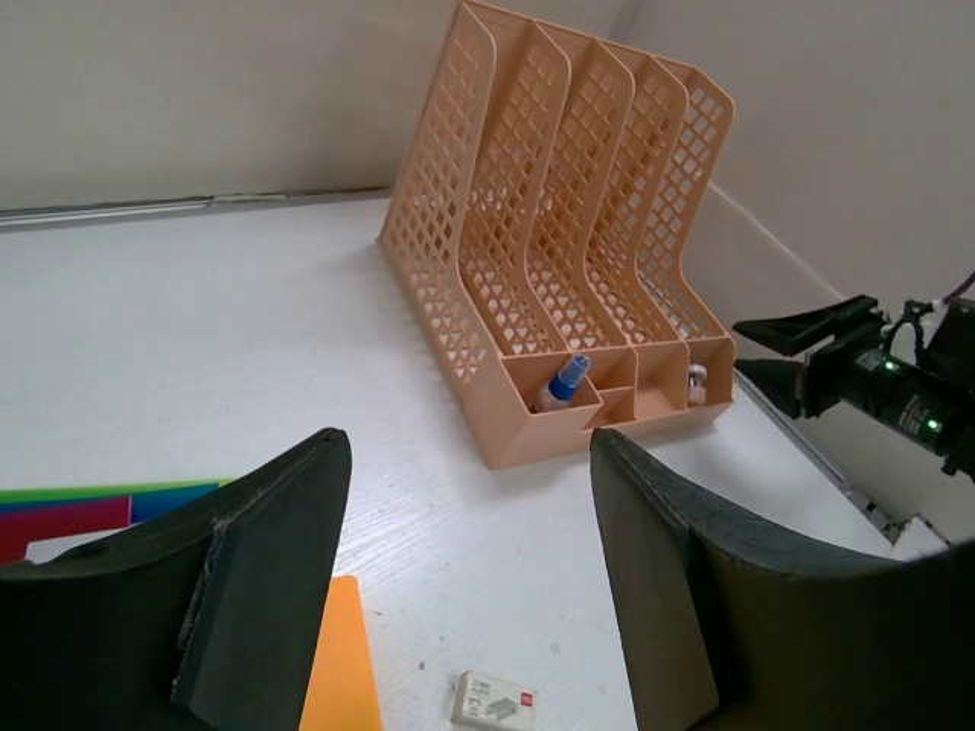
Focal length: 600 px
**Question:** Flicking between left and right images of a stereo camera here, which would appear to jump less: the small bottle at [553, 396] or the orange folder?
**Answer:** the small bottle

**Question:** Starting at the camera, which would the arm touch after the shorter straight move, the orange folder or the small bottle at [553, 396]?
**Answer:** the orange folder

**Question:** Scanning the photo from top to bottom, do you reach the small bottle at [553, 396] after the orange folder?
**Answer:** no

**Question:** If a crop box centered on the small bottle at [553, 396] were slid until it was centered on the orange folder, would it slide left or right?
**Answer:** left

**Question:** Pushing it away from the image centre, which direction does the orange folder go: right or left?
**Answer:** left

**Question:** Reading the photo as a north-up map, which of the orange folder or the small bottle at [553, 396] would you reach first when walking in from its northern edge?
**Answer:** the small bottle

